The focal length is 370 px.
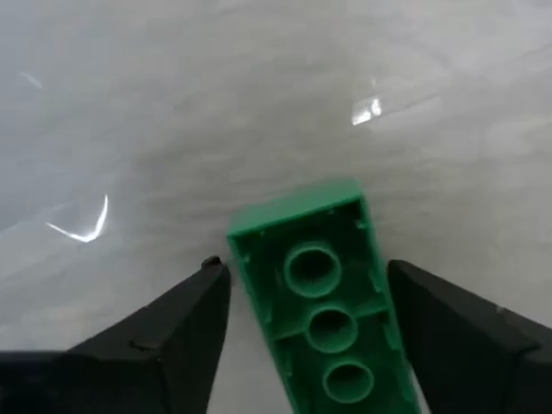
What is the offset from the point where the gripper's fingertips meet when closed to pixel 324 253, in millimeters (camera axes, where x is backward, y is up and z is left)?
(20, 9, -1)

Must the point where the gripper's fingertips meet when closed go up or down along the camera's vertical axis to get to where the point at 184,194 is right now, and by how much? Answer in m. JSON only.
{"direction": "up", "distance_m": 0.023}

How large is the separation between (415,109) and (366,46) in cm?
2.0

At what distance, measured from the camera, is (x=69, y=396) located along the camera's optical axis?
0.038m

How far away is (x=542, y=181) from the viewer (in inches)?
3.83

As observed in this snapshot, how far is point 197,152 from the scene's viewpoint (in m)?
0.098

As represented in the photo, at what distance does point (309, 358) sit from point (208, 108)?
0.221 feet

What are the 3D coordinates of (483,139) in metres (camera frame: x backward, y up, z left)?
(-0.095, 0.017, -0.053)

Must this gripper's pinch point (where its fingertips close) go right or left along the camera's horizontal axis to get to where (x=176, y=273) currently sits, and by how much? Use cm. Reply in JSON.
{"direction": "left", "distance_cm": 4.0}

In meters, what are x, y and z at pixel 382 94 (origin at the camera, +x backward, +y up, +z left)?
(-0.093, 0.028, -0.026)

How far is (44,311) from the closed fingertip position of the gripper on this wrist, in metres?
0.083

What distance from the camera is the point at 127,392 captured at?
1.92 inches

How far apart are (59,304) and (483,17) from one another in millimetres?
139

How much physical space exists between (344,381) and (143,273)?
63mm

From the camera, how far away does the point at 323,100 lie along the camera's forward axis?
0.307 feet

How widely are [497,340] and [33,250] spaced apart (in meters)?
0.117

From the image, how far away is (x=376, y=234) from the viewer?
10.3 centimetres

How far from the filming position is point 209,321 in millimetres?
83

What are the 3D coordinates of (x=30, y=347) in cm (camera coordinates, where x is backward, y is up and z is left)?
(-11.7, -4.5, 7.8)

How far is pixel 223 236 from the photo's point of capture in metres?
0.105

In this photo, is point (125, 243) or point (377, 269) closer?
point (377, 269)

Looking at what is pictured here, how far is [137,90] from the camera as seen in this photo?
9.4 centimetres

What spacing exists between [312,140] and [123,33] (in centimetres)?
5.3
